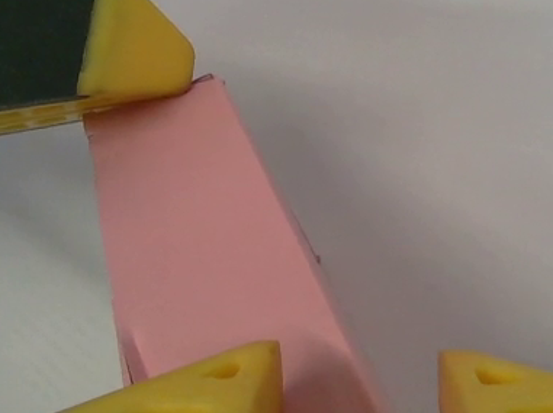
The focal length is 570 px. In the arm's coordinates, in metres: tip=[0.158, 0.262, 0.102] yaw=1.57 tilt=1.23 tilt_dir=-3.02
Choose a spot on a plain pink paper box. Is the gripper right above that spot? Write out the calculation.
Plain pink paper box: pixel (212, 267)
Spot straight below the gripper: (391, 397)
Offset right in the image: about -0.039 m
Offset up in the image: about 0.033 m
Image right, in the arm's axes = (cos(yaw), sin(yaw)) = (cos(1.57), sin(1.57)) = (0.001, 1.000)
Image up, in the arm's axes = (-sin(yaw), cos(yaw)) = (-1.000, 0.001)
Move = offset right * image right + offset up * image up = -0.039 * (0.001, 1.000) + 0.033 * (-1.000, 0.001) = (-0.033, -0.039) m
New position = tip + move = (0.158, 0.262) + (-0.033, -0.039) = (0.125, 0.223) m
Distance to move = sqrt((-0.033)^2 + (-0.039)^2) = 0.051 m
Lined up (within 0.02 m)? 0.051 >= 0.02, so no
